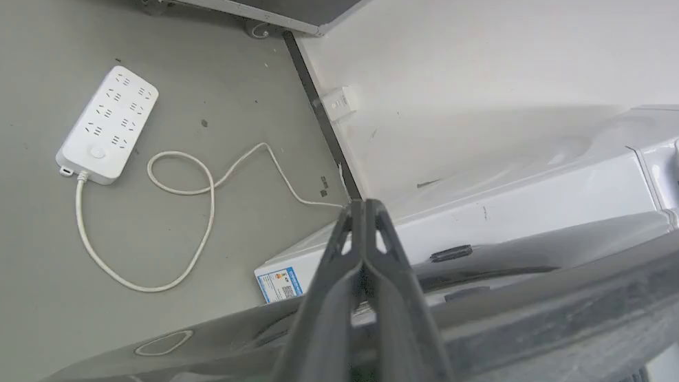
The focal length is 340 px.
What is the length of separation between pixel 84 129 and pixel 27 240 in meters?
0.20

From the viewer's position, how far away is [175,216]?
0.71 m

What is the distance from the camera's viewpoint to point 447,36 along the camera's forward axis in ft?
3.25

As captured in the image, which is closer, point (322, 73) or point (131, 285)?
point (131, 285)

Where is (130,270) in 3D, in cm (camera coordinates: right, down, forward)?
(-36.5, 14.0, 61.0)

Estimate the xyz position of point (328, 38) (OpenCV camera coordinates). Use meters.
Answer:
(-0.039, -0.547, 1.206)

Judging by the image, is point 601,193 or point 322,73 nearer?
point 601,193

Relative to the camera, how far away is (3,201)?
51.2 cm

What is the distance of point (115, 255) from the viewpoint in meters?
0.60

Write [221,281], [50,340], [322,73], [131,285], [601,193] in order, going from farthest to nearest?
1. [322,73]
2. [221,281]
3. [131,285]
4. [50,340]
5. [601,193]

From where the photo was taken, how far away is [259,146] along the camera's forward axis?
37.90 inches

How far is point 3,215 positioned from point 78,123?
0.19 m

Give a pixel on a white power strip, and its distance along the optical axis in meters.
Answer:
(109, 124), 0.645 meters

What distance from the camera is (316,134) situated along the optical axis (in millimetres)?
1205

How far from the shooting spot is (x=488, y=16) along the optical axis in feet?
3.04

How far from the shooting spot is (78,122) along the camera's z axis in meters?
0.60

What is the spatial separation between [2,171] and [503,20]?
1.14 metres

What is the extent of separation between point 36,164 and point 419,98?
0.94m
